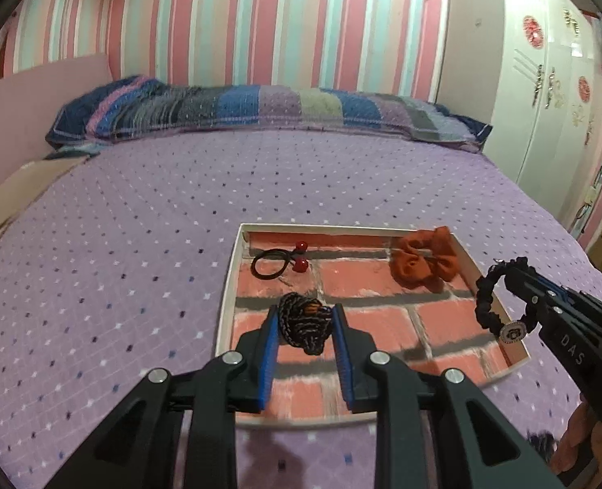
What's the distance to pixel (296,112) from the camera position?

33.6 inches

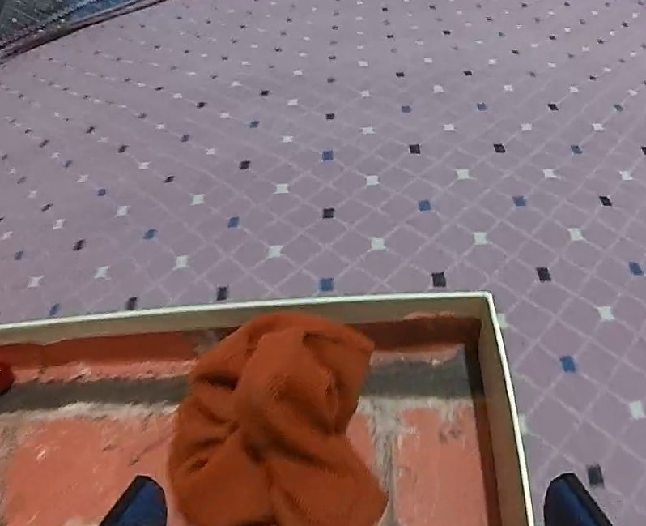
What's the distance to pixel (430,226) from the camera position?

10.1 inches

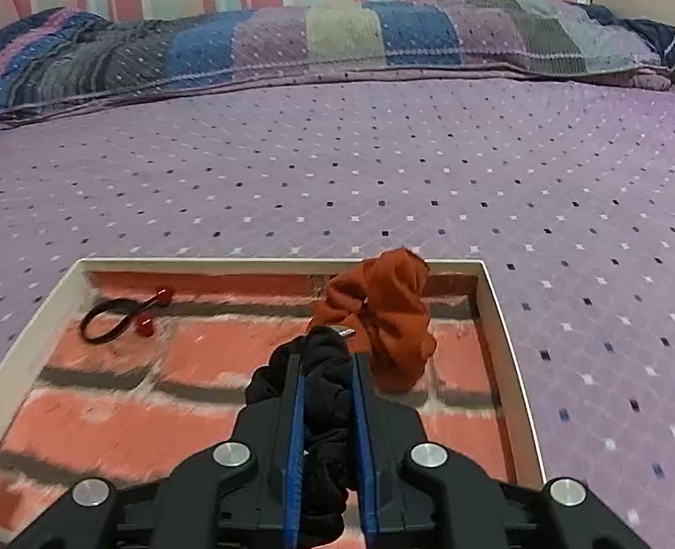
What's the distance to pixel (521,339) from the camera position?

11.8 inches

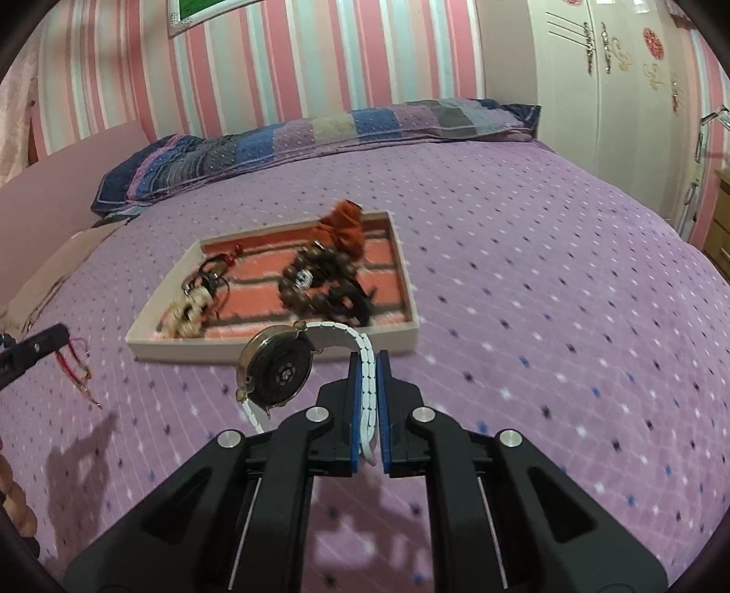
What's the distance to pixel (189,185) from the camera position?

38.3 inches

